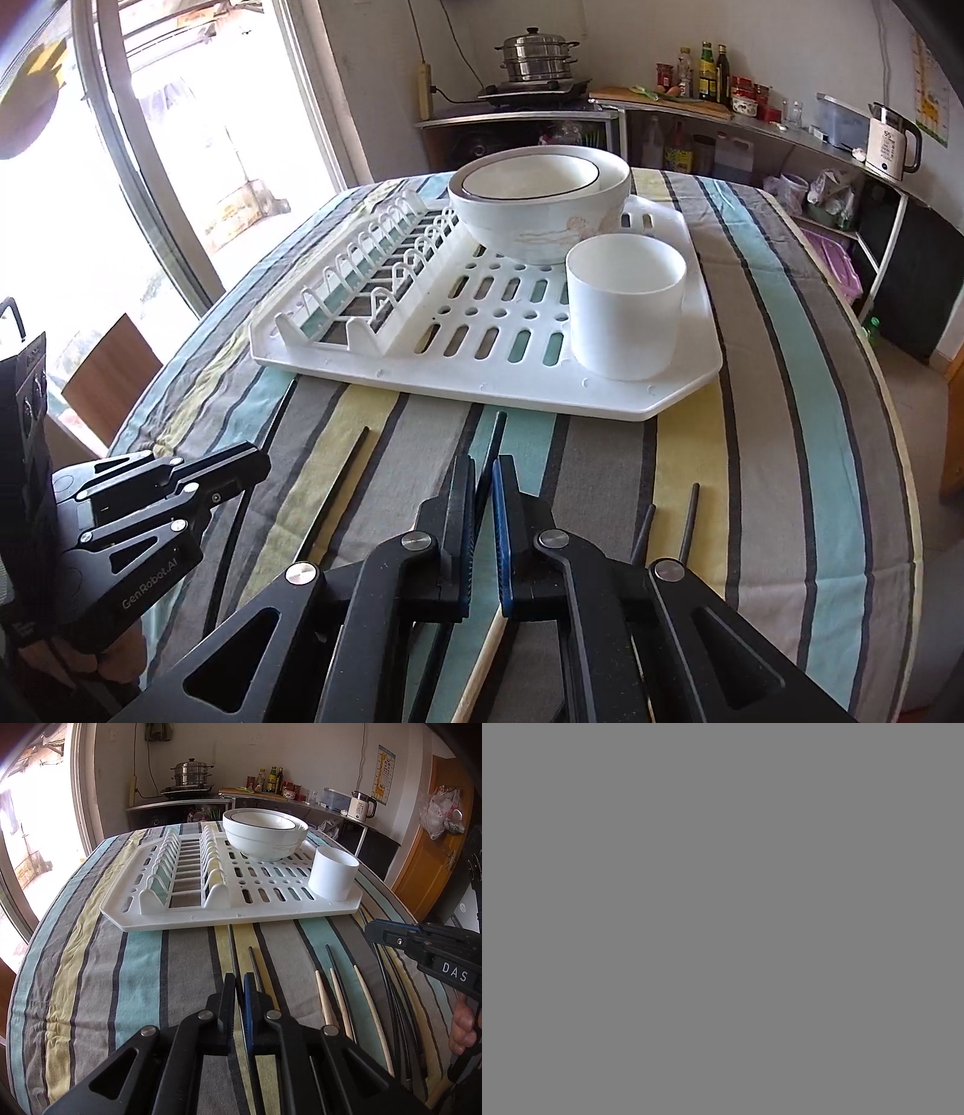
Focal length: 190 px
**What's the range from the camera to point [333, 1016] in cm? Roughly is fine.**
14 cm

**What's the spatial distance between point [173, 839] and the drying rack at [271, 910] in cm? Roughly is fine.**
25 cm

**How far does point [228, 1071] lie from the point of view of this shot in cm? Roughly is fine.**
11 cm

